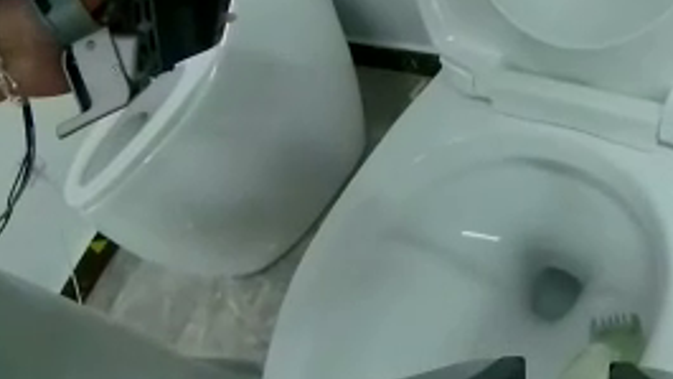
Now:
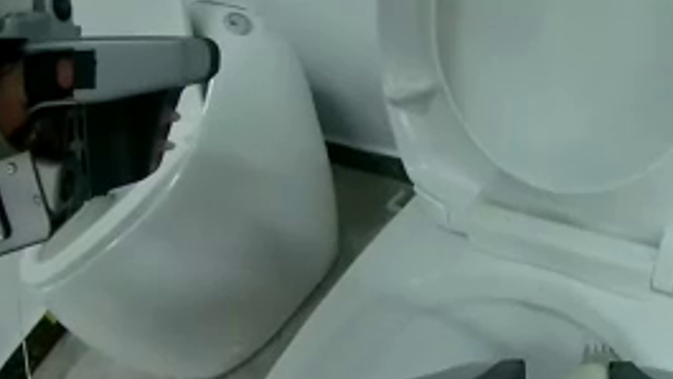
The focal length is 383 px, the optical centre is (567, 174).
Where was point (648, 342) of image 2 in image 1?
[656, 191]
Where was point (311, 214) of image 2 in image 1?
[338, 110]
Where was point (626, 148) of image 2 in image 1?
[635, 10]
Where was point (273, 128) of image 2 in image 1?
[296, 26]
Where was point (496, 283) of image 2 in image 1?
[518, 142]
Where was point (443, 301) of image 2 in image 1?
[470, 160]
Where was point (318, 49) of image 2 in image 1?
out of view
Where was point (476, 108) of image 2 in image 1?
out of view
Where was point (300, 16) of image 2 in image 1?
out of view
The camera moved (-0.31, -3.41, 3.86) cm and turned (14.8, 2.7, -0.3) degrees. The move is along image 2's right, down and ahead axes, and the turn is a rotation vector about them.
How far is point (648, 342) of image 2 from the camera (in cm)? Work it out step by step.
Match in image 1: (656, 191)
Lens distortion: too large to triangulate
Depth by eye ≈ 28.3 cm
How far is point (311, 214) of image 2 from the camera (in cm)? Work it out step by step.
Match in image 1: (338, 110)
Lens distortion: too large to triangulate
Depth by eye ≈ 68.9 cm
